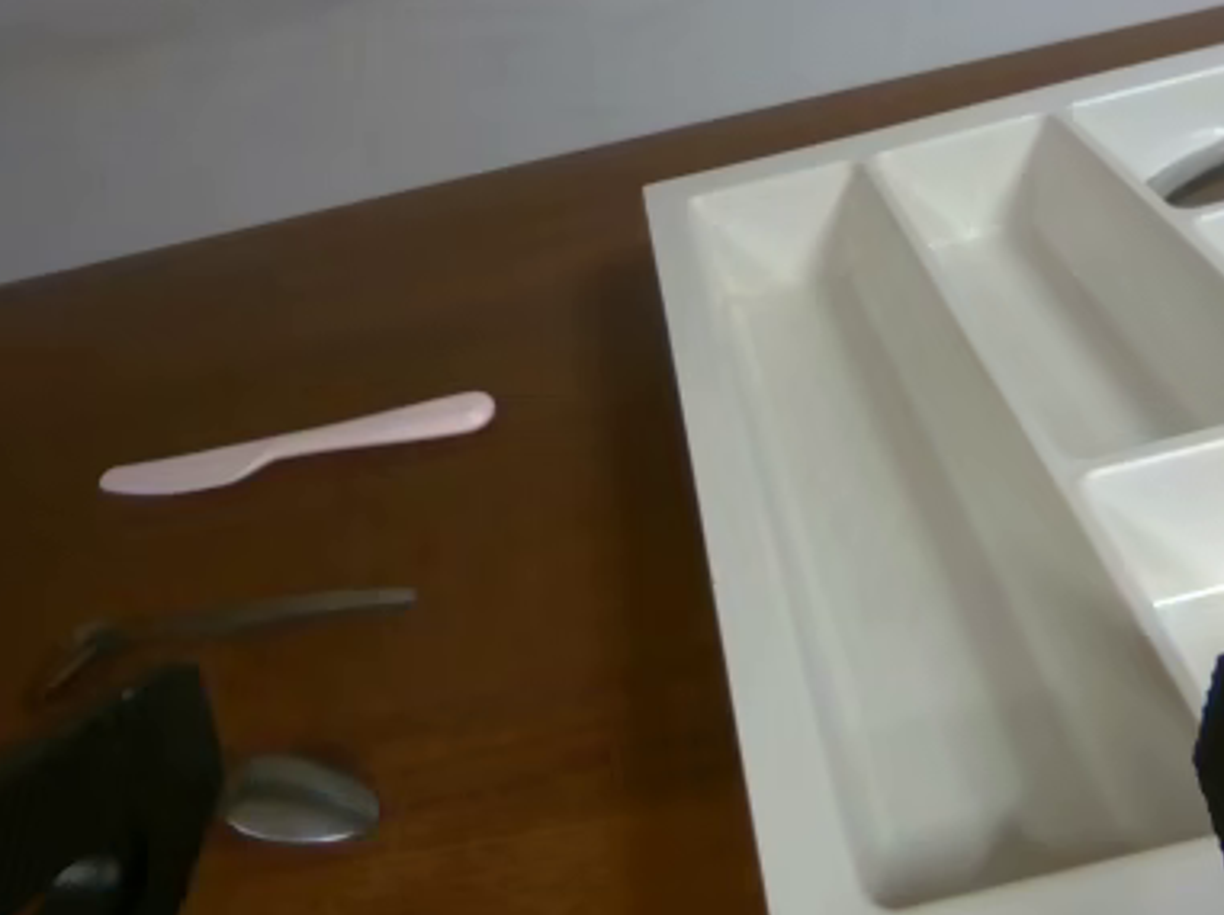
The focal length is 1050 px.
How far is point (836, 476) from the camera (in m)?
0.352
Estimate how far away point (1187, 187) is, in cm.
43.9
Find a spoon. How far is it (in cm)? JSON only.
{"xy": [297, 804], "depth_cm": 28.0}
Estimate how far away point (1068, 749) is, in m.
0.259
